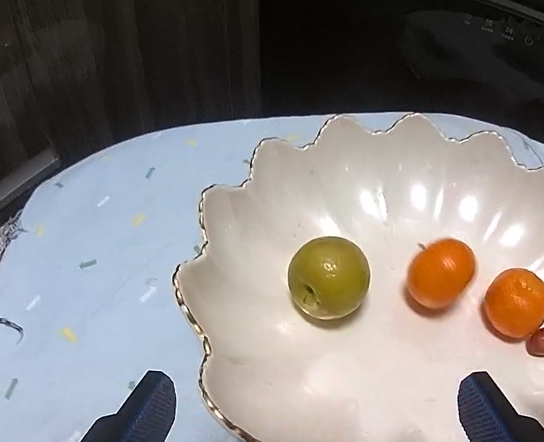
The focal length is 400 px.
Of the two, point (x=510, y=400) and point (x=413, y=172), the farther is point (x=413, y=172).
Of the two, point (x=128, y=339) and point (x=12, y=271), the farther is point (x=12, y=271).
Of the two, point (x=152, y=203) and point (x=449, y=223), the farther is point (x=152, y=203).
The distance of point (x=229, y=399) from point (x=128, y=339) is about 0.115 meters.
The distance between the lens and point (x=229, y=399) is 0.148 meters.
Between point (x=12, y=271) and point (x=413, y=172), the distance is 0.331 meters.
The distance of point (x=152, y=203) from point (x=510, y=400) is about 0.305 meters.
